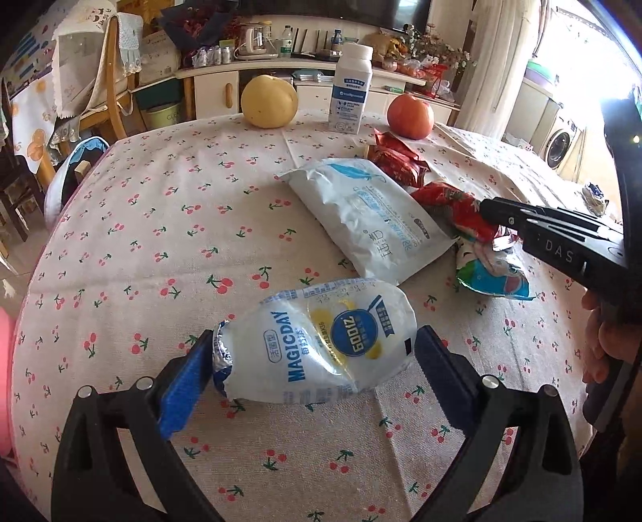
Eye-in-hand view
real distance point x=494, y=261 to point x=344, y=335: 133 millimetres
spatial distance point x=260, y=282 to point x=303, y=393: 81 millimetres
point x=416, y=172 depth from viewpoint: 235 millimetres
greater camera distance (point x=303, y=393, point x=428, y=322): Point x=428, y=322
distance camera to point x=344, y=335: 105 millimetres
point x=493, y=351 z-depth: 134 millimetres
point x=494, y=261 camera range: 149 millimetres
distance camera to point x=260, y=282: 153 millimetres
